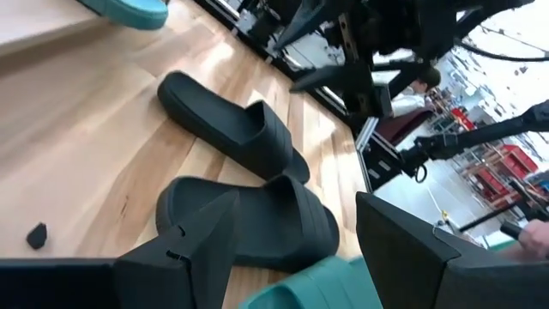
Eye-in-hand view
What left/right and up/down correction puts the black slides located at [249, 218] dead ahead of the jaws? Left by 4cm; down by 11cm
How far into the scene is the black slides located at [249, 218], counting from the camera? 31cm
